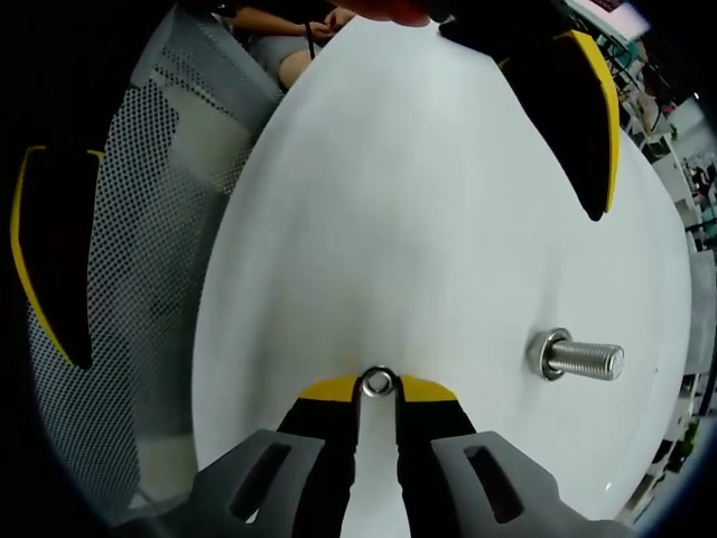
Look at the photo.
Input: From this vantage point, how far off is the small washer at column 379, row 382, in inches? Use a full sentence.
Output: The range from the camera to the small washer at column 379, row 382 is 4.8 inches.
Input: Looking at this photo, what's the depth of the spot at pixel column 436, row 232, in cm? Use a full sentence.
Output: The spot at pixel column 436, row 232 has a depth from the camera of 13.5 centimetres.
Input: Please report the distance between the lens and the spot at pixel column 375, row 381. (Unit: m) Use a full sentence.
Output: Measured from the camera, the spot at pixel column 375, row 381 is 0.121 metres away.
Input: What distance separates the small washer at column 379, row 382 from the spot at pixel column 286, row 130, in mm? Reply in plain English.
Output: Straight-line distance, the small washer at column 379, row 382 to the spot at pixel column 286, row 130: 179 millimetres.
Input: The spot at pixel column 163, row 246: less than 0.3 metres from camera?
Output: Yes.
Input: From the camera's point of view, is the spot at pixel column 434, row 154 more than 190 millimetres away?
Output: No.
